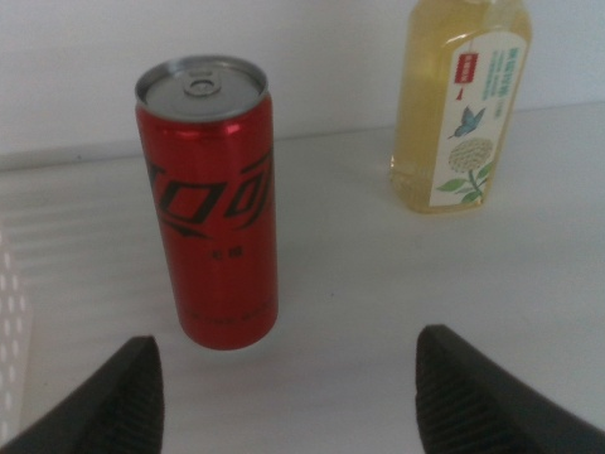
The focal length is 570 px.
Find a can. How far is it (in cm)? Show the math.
Pixel: (211, 217)
Edge pixels: (155, 206), (274, 199)
Size in the image = √((274 - 155)² + (206 - 199)²) = 119 px
True size ≈ 5.1 cm
Distance from the camera = focal length · true size / size in the image = 570 · 5.1 / 119 = 24.4 cm
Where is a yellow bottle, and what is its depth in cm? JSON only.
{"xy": [463, 107], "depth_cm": 32.9}
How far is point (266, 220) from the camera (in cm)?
25.6
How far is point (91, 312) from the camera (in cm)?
32.6
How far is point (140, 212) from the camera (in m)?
0.397
